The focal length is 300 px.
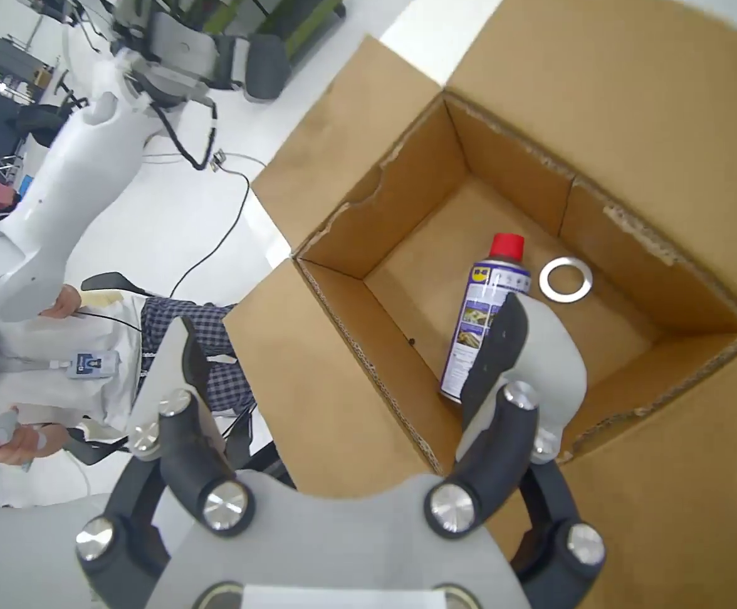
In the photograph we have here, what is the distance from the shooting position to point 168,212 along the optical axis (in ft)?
6.111

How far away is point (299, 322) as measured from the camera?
0.322 metres

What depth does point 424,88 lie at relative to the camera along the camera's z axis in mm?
288

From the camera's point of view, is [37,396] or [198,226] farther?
[198,226]

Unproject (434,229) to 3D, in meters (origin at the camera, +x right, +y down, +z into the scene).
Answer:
(0.090, -0.107, 0.429)

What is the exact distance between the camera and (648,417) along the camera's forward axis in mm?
182

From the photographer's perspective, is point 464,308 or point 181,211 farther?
point 181,211

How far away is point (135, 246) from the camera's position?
196.8cm

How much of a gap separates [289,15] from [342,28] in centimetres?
27.8

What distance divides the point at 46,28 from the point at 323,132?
5.785m

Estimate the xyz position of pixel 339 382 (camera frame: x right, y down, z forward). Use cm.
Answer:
(-3.1, 7.6, 29.1)

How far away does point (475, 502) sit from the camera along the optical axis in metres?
0.058

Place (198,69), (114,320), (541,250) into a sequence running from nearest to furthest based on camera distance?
(198,69), (541,250), (114,320)

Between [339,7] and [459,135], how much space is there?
5.571 feet

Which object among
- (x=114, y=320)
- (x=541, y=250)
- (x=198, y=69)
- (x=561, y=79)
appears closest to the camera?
(x=561, y=79)

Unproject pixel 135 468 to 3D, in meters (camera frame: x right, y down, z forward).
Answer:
(-0.062, 0.044, 0.073)

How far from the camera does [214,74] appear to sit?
0.868 ft

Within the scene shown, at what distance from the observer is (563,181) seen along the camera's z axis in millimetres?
232

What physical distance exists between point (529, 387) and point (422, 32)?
2.104ft

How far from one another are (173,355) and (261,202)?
32.3cm

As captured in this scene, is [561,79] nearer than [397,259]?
Yes

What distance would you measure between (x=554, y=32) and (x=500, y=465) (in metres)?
0.305

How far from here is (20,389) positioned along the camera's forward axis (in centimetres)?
57.4
